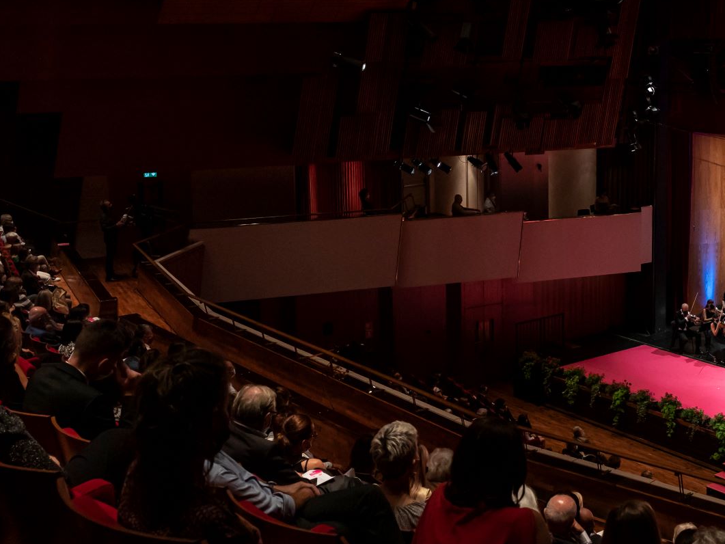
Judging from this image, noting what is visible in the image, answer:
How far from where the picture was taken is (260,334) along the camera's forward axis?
11.4m

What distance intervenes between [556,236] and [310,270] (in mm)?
3845

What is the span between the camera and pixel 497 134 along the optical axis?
47.4 feet

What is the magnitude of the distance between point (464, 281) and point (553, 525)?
11.7m

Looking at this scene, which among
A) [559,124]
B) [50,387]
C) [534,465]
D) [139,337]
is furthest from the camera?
[559,124]

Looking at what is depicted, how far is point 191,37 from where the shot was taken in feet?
41.1

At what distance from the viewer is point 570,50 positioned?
14.5 meters

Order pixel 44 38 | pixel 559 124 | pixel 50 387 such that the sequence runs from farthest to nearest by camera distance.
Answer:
1. pixel 559 124
2. pixel 44 38
3. pixel 50 387

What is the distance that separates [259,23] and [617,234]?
6.65 m

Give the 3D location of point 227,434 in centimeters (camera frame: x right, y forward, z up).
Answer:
(-26, 223, -31)

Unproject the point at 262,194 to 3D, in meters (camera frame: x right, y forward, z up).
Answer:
(-1.45, 16.49, 1.15)

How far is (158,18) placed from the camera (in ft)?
39.2

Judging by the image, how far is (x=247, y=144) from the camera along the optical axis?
529 inches

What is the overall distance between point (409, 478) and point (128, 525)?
133cm

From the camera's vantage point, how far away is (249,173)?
1637cm

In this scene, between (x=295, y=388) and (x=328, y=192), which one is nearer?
(x=295, y=388)

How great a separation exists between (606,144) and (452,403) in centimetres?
654

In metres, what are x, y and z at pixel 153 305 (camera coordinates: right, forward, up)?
(-2.16, 12.02, -0.33)

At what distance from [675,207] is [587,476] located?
8990mm

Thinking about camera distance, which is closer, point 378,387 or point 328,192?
point 378,387

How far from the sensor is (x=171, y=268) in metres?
13.1

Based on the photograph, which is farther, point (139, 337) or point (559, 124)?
point (559, 124)

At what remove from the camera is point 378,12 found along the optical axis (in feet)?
42.5
